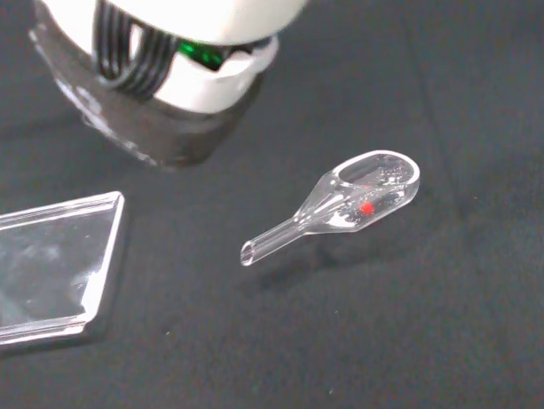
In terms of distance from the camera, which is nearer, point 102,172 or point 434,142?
point 434,142

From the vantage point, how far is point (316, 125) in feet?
1.20

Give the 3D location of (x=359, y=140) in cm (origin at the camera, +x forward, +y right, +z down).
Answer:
(34.6, 5.6, -4.1)

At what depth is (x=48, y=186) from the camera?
1.310 ft

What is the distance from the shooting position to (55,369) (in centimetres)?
29.1

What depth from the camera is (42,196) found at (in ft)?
1.29

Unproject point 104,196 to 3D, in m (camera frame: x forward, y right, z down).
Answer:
(0.367, -0.113, -0.006)

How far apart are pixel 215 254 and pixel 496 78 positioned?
0.692ft

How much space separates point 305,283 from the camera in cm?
28.4

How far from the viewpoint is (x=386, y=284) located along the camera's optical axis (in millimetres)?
271

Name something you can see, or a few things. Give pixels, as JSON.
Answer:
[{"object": "small glass scoop", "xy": [351, 201]}]

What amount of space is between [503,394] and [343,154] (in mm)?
168

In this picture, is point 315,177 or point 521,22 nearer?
point 315,177

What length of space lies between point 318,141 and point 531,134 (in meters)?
0.13

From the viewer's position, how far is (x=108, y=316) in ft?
1.00

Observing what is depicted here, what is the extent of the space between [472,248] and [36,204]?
292mm

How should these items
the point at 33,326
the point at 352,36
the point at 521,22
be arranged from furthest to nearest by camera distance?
the point at 352,36 → the point at 521,22 → the point at 33,326

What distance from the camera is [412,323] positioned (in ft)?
0.83
